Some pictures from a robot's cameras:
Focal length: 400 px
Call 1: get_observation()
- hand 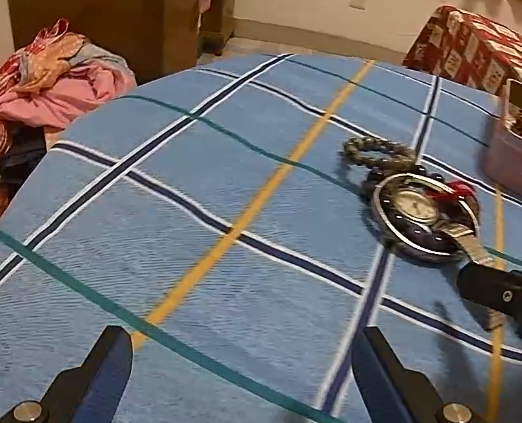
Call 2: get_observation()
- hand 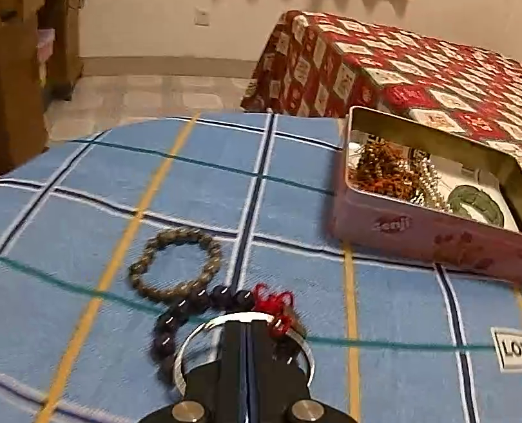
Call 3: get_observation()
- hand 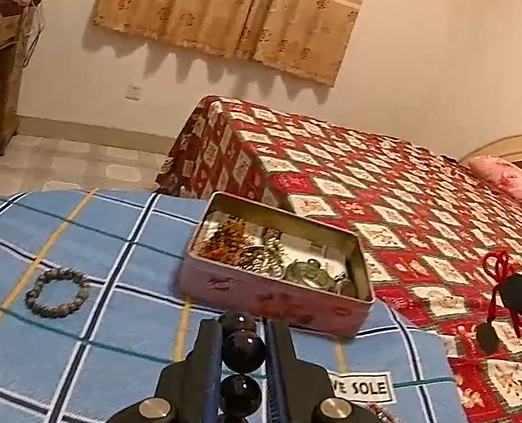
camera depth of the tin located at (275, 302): 38.6 cm
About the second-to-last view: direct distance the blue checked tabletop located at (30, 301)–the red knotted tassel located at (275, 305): 14.7 cm
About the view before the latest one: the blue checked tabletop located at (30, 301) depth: 20.3 cm
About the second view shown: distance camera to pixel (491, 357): 22.8 cm
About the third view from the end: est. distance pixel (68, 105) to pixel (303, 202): 92.9 cm
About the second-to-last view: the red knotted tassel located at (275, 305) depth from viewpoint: 22.4 cm
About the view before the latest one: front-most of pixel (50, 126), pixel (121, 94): Pixel (50, 126)
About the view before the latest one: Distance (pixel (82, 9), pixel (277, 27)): 116.5 cm
